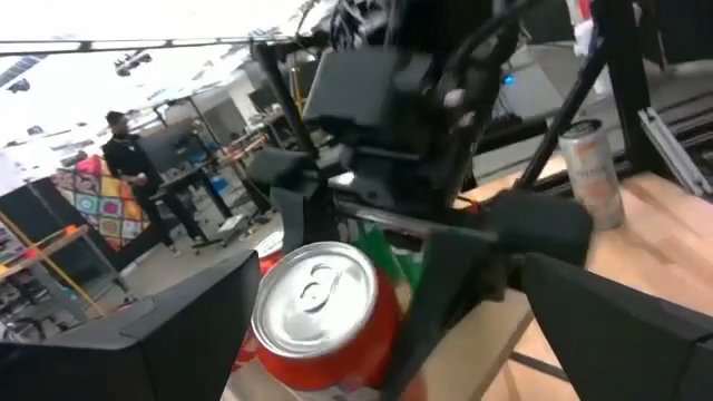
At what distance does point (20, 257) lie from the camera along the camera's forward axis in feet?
10.594

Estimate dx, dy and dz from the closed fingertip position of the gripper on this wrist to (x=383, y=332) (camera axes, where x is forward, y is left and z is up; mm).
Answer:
(31, 1, -31)

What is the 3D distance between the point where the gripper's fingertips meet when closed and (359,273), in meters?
0.047

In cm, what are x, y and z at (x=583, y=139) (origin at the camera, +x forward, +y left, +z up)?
(48.3, -30.1, 8.7)

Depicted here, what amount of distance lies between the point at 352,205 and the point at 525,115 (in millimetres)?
829

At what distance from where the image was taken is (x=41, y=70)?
13.145 ft

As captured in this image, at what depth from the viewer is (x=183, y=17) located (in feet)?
12.798

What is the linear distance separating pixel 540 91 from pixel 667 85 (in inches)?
101.87

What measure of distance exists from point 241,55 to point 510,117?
4863mm

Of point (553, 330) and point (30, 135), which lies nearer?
point (553, 330)

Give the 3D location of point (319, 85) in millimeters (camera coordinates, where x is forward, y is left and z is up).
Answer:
(153, 17, 50)

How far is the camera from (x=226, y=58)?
15.723 feet

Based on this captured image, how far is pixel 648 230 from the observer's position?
1.608ft

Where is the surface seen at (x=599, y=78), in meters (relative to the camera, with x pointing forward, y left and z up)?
(0.584, -0.392, 0.205)

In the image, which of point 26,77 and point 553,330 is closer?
point 553,330

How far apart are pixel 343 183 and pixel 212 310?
13.0 cm

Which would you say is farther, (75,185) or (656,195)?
(75,185)

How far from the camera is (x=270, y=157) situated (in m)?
0.218

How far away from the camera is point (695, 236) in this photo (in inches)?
17.61

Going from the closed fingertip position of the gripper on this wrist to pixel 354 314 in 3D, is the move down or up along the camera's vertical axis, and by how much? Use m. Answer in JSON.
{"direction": "down", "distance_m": 0.023}

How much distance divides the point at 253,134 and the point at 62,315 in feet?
9.482

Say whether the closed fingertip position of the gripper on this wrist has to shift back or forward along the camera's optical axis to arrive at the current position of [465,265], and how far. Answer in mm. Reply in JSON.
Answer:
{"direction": "forward", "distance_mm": 36}

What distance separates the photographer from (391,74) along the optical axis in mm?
138

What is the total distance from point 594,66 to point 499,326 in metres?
0.478

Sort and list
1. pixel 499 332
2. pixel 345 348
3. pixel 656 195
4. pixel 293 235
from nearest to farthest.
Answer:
pixel 345 348 → pixel 293 235 → pixel 499 332 → pixel 656 195

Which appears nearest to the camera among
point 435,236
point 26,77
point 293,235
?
point 435,236

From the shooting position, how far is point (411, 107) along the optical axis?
137 mm
